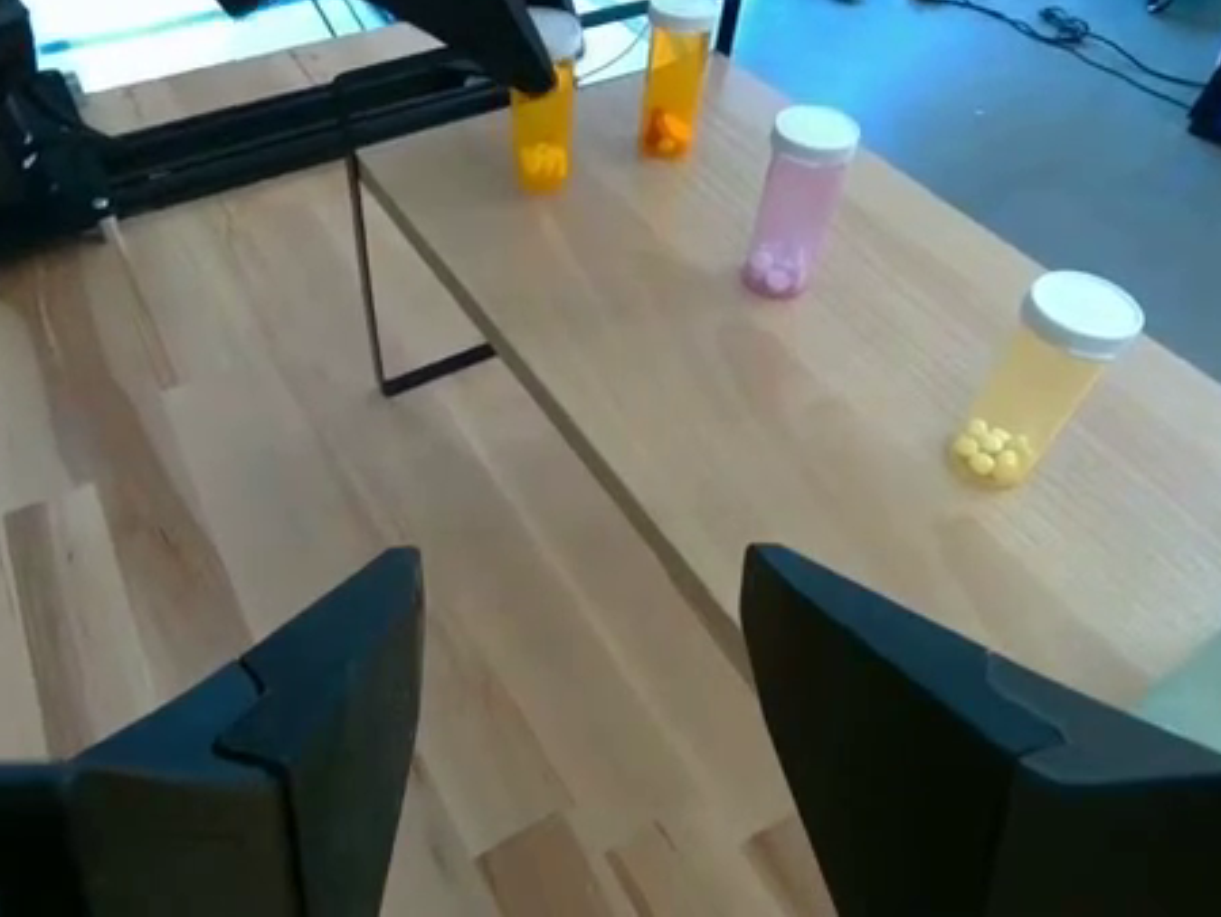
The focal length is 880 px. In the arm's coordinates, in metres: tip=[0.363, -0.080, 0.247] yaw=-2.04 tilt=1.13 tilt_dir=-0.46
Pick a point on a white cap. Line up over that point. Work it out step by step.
White cap: pixel (1083, 316)
Going straight down, the gripper lands: below the picture
Error right in the picture ≈ 0.129 m
Error up in the picture ≈ 0.107 m
Picture right, in the arm's axes = (cos(yaw), sin(yaw)) = (cos(-2.04), sin(-2.04)) = (-0.452, -0.892)
Picture up, in the arm's axes = (-sin(yaw), cos(yaw)) = (0.892, -0.452)
Move = error right × picture right + error up × picture up = 0.129 × (-0.452, -0.892) + 0.107 × (0.892, -0.452) = (0.037, -0.163) m
Goal = tip + move = (0.363, -0.080) + (0.037, -0.163) = (0.400, -0.243) m
Length of the move = √(0.037² + (-0.163)²) = 0.167 m
Lined up before the move (within 0.02 m)? 0.167 ≥ 0.02, so no
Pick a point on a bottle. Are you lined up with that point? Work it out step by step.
Bottle: pixel (812, 128)
Going straight down, the gripper lands: below the picture
Error right in the picture ≈ 0.081 m
Error up in the picture ≈ 0.196 m
Picture right, in the arm's axes = (cos(yaw), sin(yaw)) = (cos(-2.04), sin(-2.04)) = (-0.452, -0.892)
Picture up, in the arm's axes = (-sin(yaw), cos(yaw)) = (0.892, -0.452)
Move = error right × picture right + error up × picture up = 0.081 × (-0.452, -0.892) + 0.196 × (0.892, -0.452) = (0.138, -0.161) m
Goal = tip + move = (0.363, -0.080) + (0.138, -0.161) = (0.501, -0.241) m
Length of the move = √(0.138² + (-0.161)²) = 0.212 m
Lined up (within 0.02 m)? 0.212 ≥ 0.02, so no
